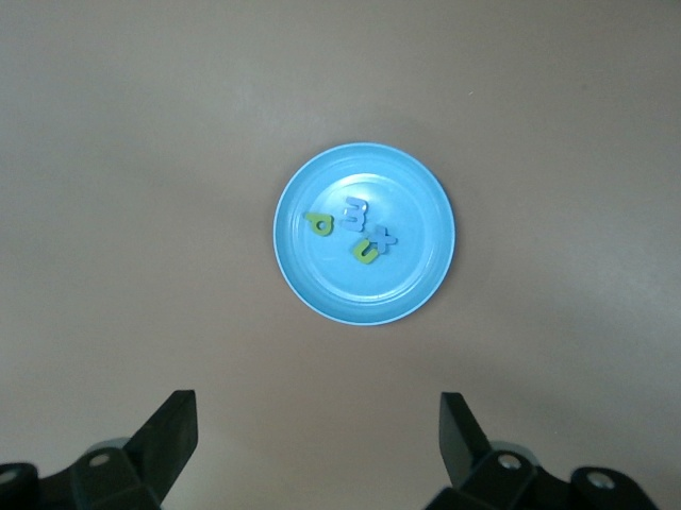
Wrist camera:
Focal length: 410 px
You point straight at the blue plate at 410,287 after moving 8.3 cm to the right and 0.6 cm up.
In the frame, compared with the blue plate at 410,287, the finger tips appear lower.
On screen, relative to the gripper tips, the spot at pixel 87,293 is higher.
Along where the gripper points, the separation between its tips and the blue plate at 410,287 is 29.5 cm.
